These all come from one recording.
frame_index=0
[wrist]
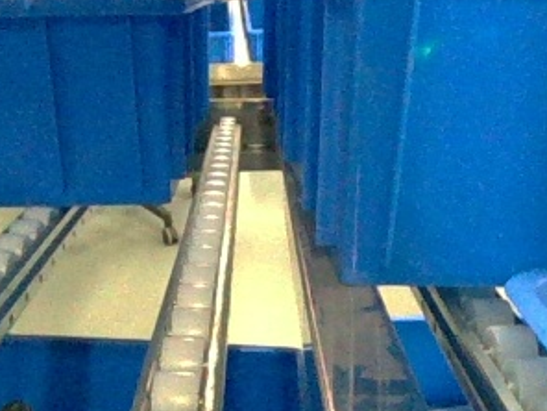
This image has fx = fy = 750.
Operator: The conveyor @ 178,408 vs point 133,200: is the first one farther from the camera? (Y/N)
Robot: N.
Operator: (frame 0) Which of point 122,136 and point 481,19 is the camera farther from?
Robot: point 122,136
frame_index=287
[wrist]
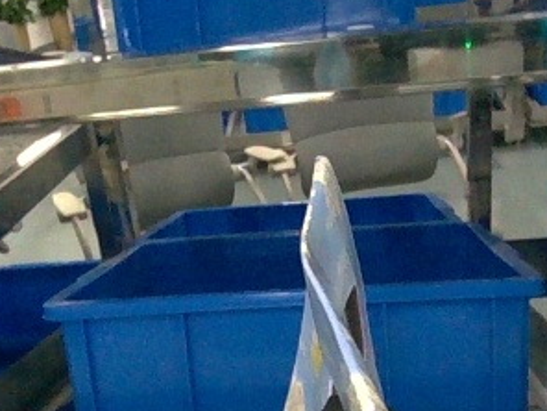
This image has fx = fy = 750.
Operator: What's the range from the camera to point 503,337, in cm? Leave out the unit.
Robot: 67.9
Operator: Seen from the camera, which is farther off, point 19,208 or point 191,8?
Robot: point 19,208
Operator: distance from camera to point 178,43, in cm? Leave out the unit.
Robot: 82.9
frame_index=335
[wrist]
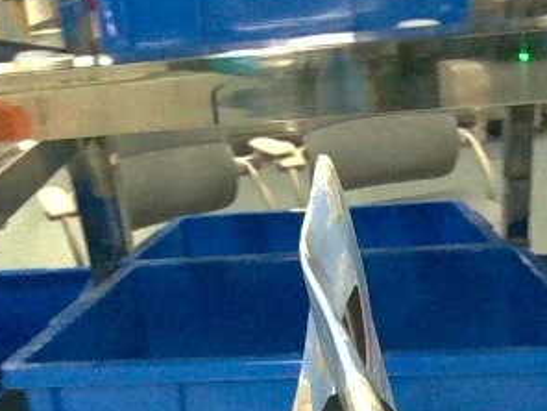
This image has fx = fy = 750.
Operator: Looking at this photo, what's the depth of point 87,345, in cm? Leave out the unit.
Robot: 70.3
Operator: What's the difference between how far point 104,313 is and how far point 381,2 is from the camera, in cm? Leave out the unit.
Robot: 10.5
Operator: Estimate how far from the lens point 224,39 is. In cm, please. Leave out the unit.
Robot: 66.9
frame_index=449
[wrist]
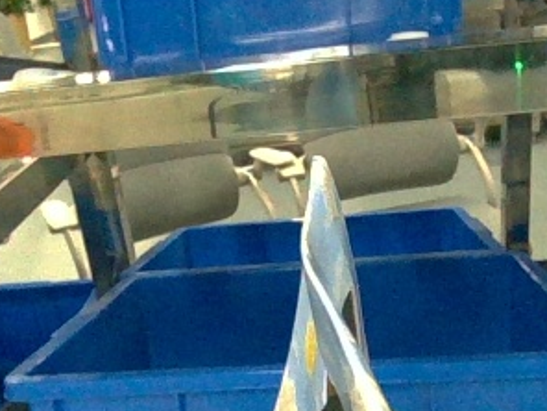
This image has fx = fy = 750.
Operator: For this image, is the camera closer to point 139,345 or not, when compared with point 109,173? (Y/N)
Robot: Y.
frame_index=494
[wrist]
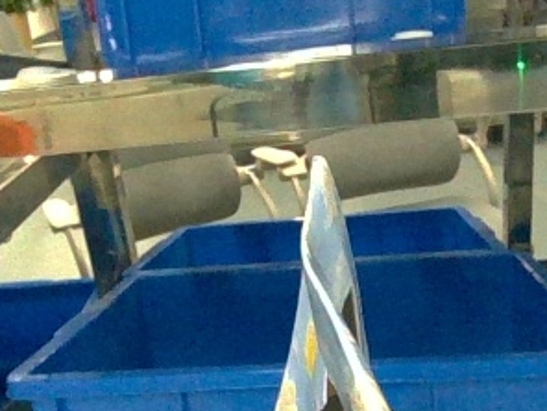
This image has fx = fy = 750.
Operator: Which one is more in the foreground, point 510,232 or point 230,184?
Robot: point 510,232
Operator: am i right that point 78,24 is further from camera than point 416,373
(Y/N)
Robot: Y.
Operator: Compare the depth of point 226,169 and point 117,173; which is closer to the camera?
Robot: point 117,173
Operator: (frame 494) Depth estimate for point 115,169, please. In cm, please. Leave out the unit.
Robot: 117.1
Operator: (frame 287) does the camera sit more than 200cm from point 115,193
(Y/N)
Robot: N.
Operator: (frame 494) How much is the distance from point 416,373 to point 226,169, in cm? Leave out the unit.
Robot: 134.0
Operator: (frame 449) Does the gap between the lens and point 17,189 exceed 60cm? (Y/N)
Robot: Y.
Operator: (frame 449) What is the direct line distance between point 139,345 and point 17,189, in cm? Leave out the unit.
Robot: 26.7
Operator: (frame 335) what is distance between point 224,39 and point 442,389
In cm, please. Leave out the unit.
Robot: 35.2
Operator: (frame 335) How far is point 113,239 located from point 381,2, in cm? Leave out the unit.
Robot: 67.9
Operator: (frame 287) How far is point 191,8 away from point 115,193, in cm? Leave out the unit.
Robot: 57.7
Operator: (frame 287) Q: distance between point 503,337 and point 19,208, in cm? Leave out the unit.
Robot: 66.8
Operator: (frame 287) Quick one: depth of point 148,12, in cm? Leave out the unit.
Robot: 82.9
